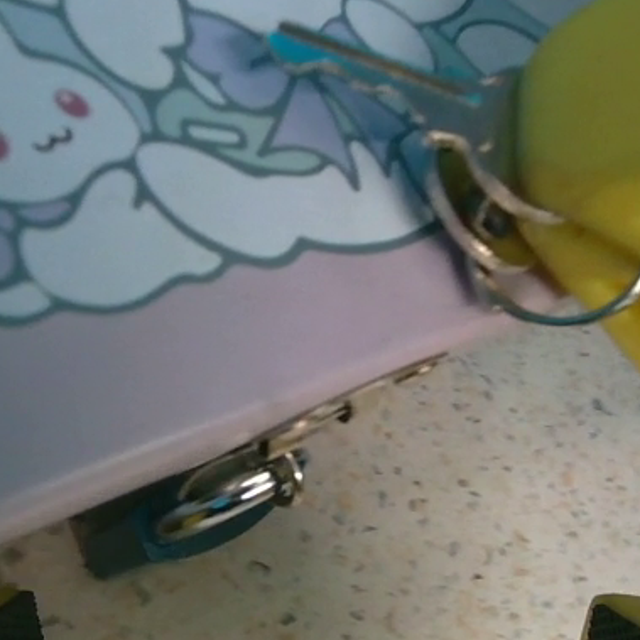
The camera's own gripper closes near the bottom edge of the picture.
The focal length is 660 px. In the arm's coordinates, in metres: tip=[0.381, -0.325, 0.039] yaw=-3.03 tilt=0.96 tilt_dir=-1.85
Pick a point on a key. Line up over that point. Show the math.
Key: at (384, 70)
Where the gripper would land: (235, 631)
Offset right in the picture ~ -0.020 m (measured in the arm's xy plane; from this camera angle, the point appears right of the landing spot)
Offset up in the picture ~ 0.046 m
Picture right, in the arm's axes = (cos(yaw), sin(yaw)) = (cos(-3.03), sin(-3.03)) = (-0.994, -0.111)
Picture up, in the arm's axes = (-sin(yaw), cos(yaw)) = (0.111, -0.994)
Move = offset right * picture right + offset up * picture up = -0.020 * (-0.994, -0.111) + 0.046 * (0.111, -0.994) = (0.025, -0.044) m
Goal = tip + move = (0.381, -0.325) + (0.025, -0.044) = (0.406, -0.369) m
Length of the move = sqrt(0.025**2 + (-0.044)**2) = 0.051 m
Already lined up (within 0.02 m)? 0.051 >= 0.02, so no
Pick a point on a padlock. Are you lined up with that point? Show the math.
Padlock: at (156, 526)
Where the gripper would land: (235, 631)
Offset right in the picture ~ -0.021 m
Offset up in the picture ~ 0.014 m
Picture right, in the arm's axes = (cos(yaw), sin(yaw)) = (cos(-3.03), sin(-3.03)) = (-0.994, -0.111)
Picture up, in the arm's axes = (-sin(yaw), cos(yaw)) = (0.111, -0.994)
Move = offset right * picture right + offset up * picture up = -0.021 * (-0.994, -0.111) + 0.014 * (0.111, -0.994) = (0.022, -0.012) m
Goal = tip + move = (0.381, -0.325) + (0.022, -0.012) = (0.403, -0.337) m
Length of the move = sqrt(0.022**2 + (-0.012)**2) = 0.025 m
Lined up (within 0.02 m)? 0.025 >= 0.02, so no
